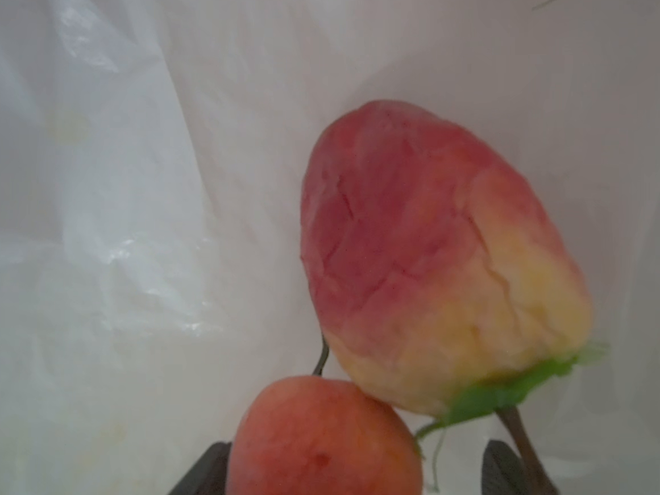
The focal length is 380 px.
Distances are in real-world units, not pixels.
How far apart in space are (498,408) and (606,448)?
5.8cm

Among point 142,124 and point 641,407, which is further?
point 142,124

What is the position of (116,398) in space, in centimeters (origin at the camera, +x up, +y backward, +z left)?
(-5.5, -14.9, 8.2)

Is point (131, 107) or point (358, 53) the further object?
point (131, 107)

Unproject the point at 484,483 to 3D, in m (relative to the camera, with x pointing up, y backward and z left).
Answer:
(-0.050, -0.087, -0.035)

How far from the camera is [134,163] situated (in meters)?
0.13

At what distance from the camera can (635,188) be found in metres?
0.09

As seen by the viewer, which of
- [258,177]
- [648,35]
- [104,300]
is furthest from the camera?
[104,300]

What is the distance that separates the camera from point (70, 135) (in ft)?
0.44

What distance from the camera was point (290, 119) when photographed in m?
0.12

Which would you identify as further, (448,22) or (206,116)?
(206,116)

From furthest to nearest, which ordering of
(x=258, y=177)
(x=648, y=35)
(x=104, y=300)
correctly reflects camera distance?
(x=104, y=300) > (x=258, y=177) > (x=648, y=35)

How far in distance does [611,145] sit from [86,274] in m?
0.17

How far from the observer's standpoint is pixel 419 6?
10.0 centimetres

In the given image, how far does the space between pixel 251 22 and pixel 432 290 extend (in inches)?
3.73

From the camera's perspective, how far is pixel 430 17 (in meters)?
0.10

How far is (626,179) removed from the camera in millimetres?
92

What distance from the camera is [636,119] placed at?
3.53 inches

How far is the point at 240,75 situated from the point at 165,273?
0.221 ft

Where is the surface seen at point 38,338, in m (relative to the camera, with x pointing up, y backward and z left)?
(-0.033, -0.151, 0.114)

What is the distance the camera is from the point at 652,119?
8.9 centimetres

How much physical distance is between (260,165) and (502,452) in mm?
95

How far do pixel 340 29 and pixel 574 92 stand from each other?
0.06 meters
